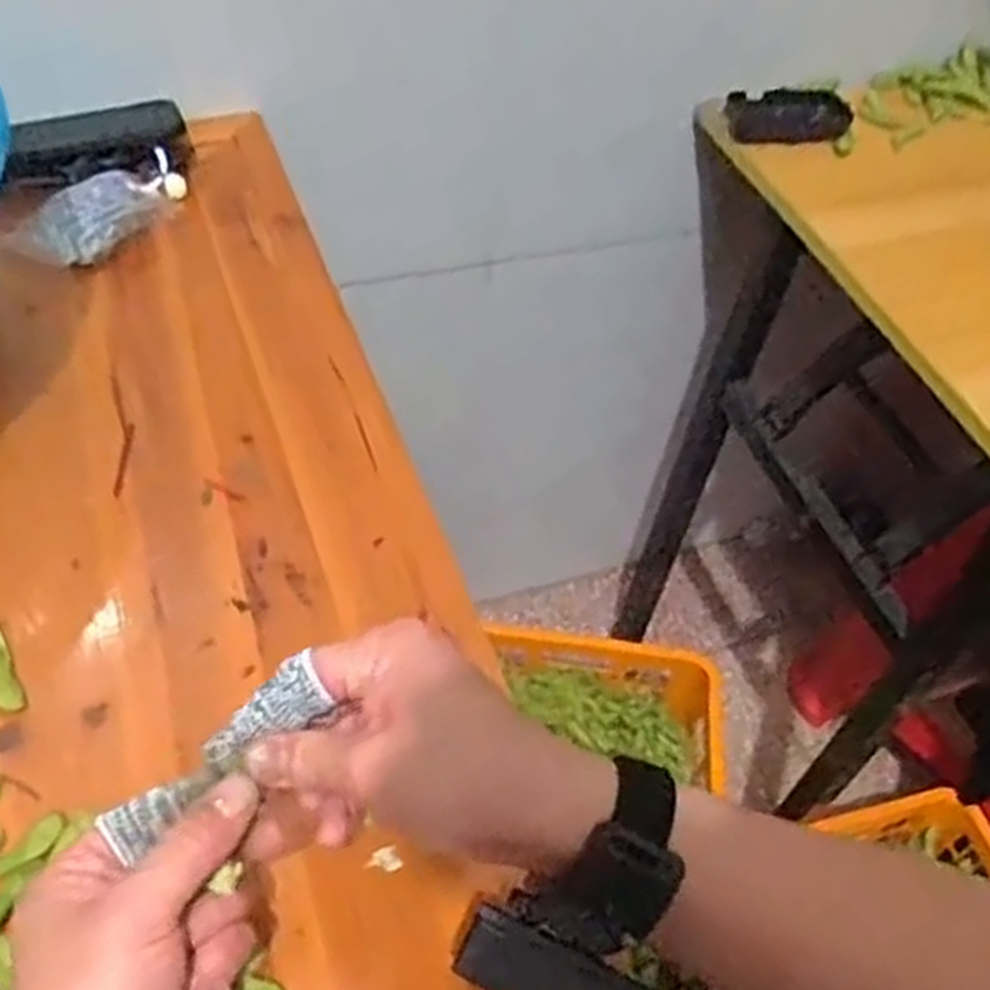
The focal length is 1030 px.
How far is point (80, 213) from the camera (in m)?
0.68
